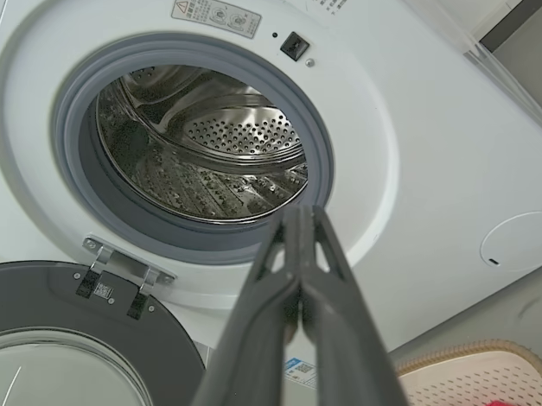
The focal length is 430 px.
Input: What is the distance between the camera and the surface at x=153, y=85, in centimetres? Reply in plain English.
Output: The surface at x=153, y=85 lies at roughly 88.8 cm from the camera.
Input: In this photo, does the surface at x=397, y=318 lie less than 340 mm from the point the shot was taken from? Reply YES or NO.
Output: NO.
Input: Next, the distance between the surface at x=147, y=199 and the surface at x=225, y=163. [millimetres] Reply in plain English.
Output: The distance of the surface at x=147, y=199 from the surface at x=225, y=163 is about 335 mm.
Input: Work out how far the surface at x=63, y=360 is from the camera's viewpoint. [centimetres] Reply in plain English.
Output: The depth of the surface at x=63, y=360 is 54.3 cm.
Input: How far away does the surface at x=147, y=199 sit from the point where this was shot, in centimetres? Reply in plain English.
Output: The surface at x=147, y=199 appears at a camera distance of 66.7 cm.
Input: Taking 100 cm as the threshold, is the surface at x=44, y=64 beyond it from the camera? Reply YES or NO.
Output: NO.
